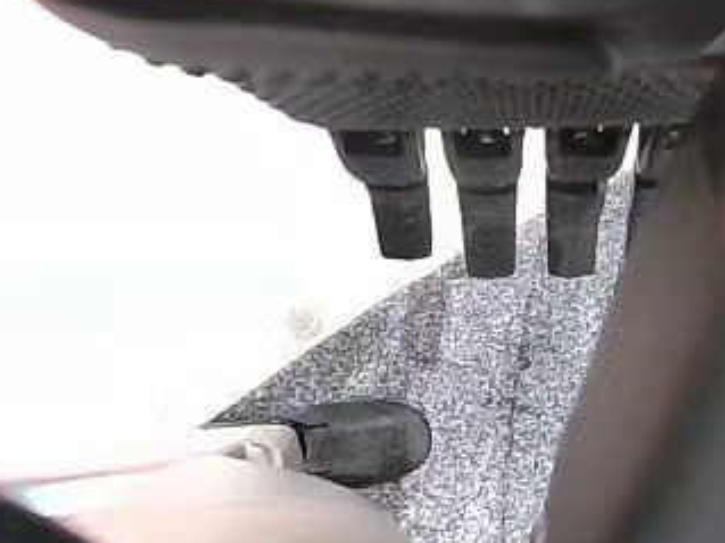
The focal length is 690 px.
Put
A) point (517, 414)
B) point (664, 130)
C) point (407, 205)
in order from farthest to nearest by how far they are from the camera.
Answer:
point (517, 414), point (407, 205), point (664, 130)

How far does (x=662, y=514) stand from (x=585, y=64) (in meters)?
0.046

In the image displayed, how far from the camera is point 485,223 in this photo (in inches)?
6.08

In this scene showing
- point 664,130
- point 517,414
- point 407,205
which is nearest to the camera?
point 664,130

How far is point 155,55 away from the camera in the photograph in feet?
0.253

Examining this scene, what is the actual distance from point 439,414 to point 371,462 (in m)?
0.078

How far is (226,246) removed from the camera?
64.7 cm

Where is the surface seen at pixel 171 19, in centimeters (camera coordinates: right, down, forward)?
(-1.7, -2.3, 7.0)

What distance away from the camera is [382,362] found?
0.629 m

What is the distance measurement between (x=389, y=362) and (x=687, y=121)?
567mm

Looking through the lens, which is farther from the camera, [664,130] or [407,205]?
[407,205]

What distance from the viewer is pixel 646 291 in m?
0.069

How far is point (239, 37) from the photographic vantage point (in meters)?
0.071

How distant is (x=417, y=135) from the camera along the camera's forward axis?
0.407ft

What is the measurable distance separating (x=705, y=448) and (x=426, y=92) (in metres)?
0.047

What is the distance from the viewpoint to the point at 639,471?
0.068 metres

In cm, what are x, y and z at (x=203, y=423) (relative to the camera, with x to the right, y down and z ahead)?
(-13.2, 13.2, 63.1)

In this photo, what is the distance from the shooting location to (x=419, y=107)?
3.21 inches

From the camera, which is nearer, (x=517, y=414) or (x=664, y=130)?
(x=664, y=130)

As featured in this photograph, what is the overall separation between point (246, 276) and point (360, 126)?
561mm

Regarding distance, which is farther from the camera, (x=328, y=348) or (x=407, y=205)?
(x=328, y=348)

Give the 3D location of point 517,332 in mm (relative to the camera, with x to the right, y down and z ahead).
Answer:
(143, 57, 627)
